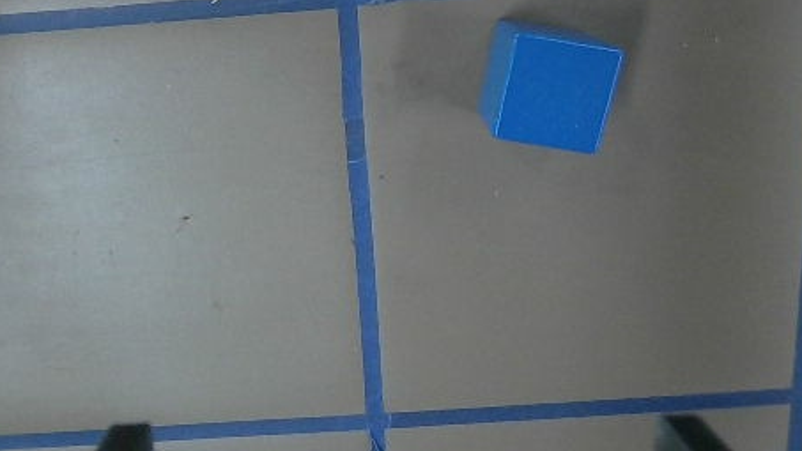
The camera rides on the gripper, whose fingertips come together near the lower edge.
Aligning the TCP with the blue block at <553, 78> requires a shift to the right.
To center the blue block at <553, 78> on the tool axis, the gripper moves 8.2 cm to the right and 6.3 cm up.
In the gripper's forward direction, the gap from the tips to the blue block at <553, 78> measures 21.1 cm.
